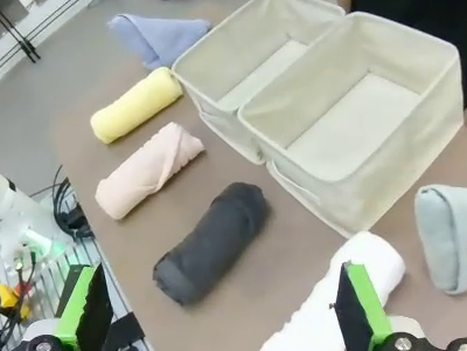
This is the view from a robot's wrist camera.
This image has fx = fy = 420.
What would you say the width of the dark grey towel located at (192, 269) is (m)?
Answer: It's about 0.077 m across.
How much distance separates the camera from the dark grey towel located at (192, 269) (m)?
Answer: The dark grey towel located at (192, 269) sits about 0.591 m away.
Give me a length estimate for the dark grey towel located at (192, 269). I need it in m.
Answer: 0.209 m.
